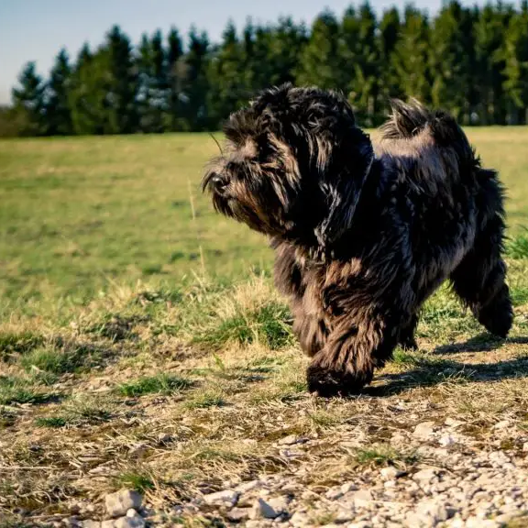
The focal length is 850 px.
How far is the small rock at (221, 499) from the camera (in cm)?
338.1
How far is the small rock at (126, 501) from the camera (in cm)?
333.6
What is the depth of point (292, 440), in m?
4.023
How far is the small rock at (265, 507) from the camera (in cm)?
322.3
